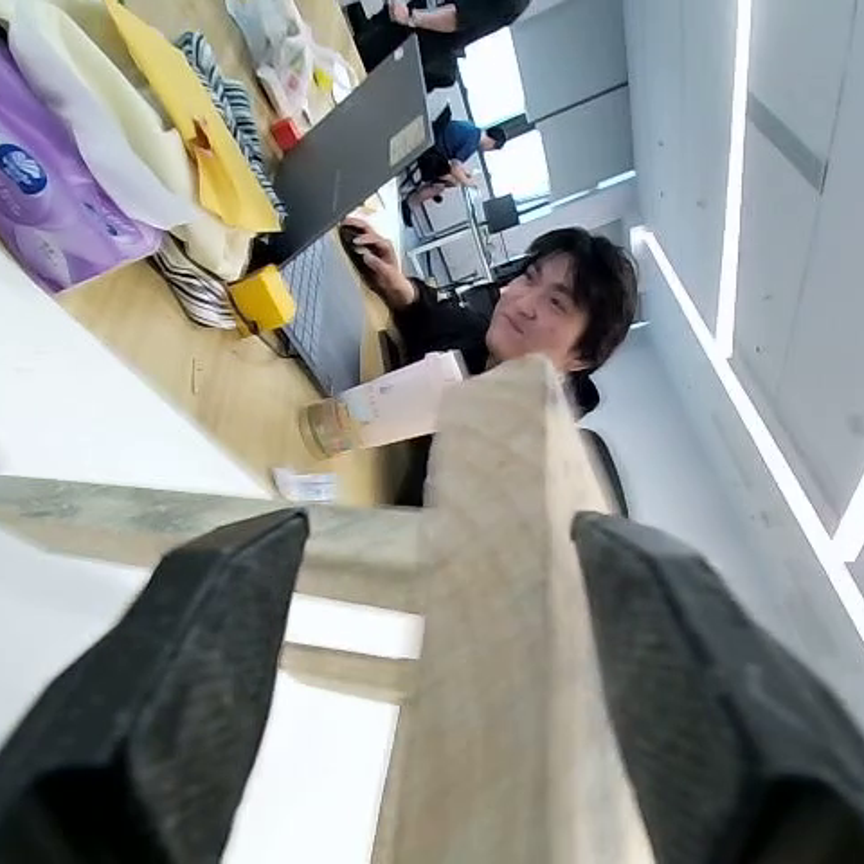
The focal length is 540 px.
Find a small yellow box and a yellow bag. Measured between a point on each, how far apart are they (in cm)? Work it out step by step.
Small yellow box: at (261, 297), depth ~ 49.7 cm
Yellow bag: at (195, 107), depth ~ 41.3 cm
Offset across the image ~ 12.0 cm
Depth offset = 49.7 - 41.3 = 8.4 cm
Total distance = sqrt(offset across the image**2 + depth offset**2) = sqrt(12.0**2 + 8.4**2) = 14.6 cm
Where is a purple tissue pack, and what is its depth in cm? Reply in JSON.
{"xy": [4, 171], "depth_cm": 28.1}
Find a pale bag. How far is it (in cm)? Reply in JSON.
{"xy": [103, 107], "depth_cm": 30.2}
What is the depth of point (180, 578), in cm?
7.0
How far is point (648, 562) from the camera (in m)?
0.073
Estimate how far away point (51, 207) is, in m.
0.297
